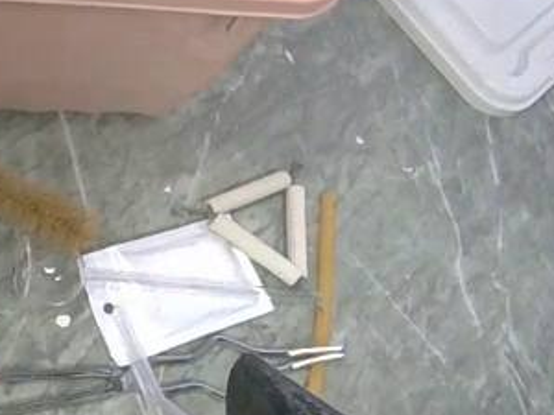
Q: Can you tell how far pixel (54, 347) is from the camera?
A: 37.8 centimetres
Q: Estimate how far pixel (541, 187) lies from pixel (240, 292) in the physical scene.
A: 23.8 centimetres
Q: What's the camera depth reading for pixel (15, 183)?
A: 38.5 centimetres
